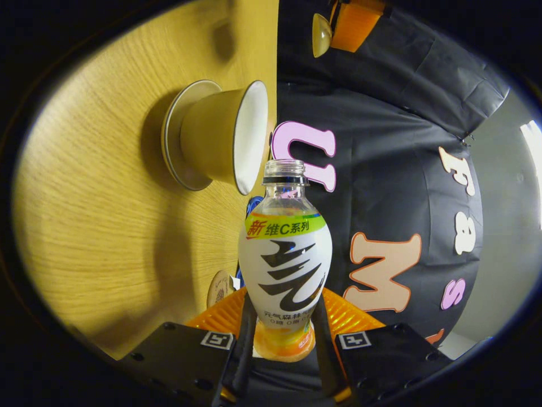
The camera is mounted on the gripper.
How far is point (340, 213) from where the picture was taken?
Approximately 600 millimeters
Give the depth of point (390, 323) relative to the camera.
Approximately 429 millimeters
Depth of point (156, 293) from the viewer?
Approximately 77 millimeters
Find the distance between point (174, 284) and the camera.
Approximately 99 millimeters
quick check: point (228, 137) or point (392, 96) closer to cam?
Point (228, 137)
